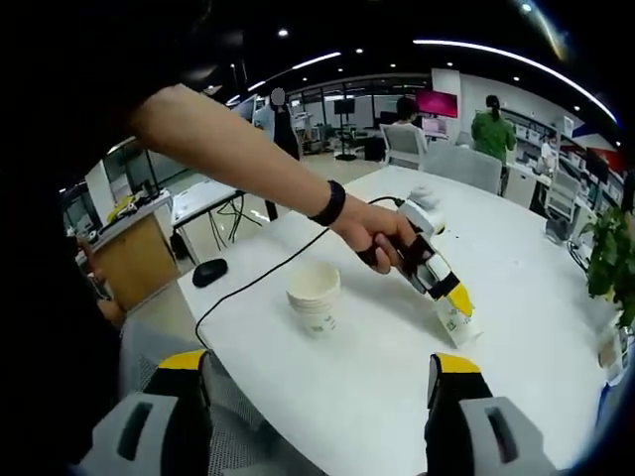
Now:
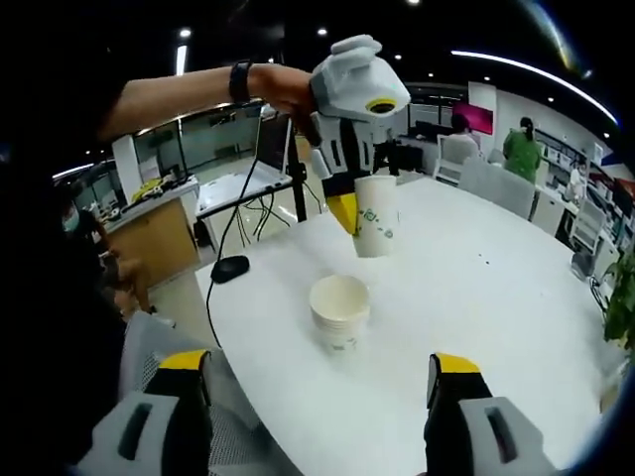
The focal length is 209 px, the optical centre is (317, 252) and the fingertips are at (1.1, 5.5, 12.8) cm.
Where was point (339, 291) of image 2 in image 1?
[313, 274]
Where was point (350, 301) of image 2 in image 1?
[323, 281]
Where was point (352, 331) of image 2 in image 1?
[328, 309]
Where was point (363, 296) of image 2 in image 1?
[333, 275]
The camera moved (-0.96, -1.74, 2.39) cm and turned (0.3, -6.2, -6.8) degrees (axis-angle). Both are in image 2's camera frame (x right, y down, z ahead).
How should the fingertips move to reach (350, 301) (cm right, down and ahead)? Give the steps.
Same point in image 1: (323, 281)
Lens distortion: small
Corrected for the turn = (323, 281) rotated by (-0.3, 6.2, 6.8) degrees = (342, 284)
Disparity in y = 284 - 301 = -17 px
Pixels from centre = 284 - 252 = 32 px
Depth = (focal length * move down - pixels from centre * move ahead) / disparity = (209 * (-1.74) - 32 * 2.39) / (-17) = (-363.66 - 76.48) / (-17) = -440.14 / (-17) = 25.9 cm
Right of the camera = (x - centre x) * depth / focal length = (350 - 317) * 25.9 / 209 = 4.1 cm
Down from the camera = (y - centre y) * depth / focal length = (301 - 252) * 25.9 / 209 = 6.1 cm
From the fingertips = (right, down, depth) - fingertips = (4.1, 6.1, 25.9) - (1.1, 5.5, 12.8) = (3.0, 0.6, 13.1) cm
Is that point where the fingertips would close? no
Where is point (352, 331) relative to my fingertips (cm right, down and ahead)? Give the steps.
Same point in image 1: (328, 309)
Lens distortion: too large to triangulate
Depth ~ 24.4 cm
Right of the camera ~ 4.4 cm
Down from the camera ~ 9.9 cm
From the fingertips = (right, down, depth) - fingertips = (4.4, 9.9, 24.4) - (1.1, 5.5, 12.8) = (3.3, 4.4, 11.6) cm
Is that point where the fingertips would close? no
